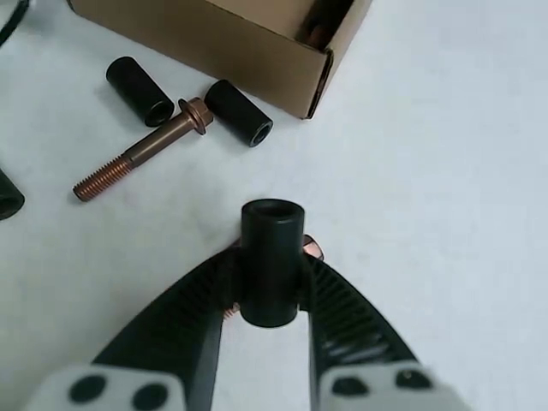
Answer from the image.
I'd like the distance from the camera to pixel (440, 198). Report lengths in cm. Return JSON. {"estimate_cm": 20.6}
Tell me the distance between the camera and pixel (82, 214). Report lengths in cm. Return JSON. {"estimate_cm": 18.1}
Does the loose bolt seen at (142, 150) or the upright black sleeve seen at (271, 257) sit farther from the camera? Return JSON. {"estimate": "loose bolt"}
distance from camera to pixel (62, 189) (cm)? Return JSON. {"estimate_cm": 18.3}
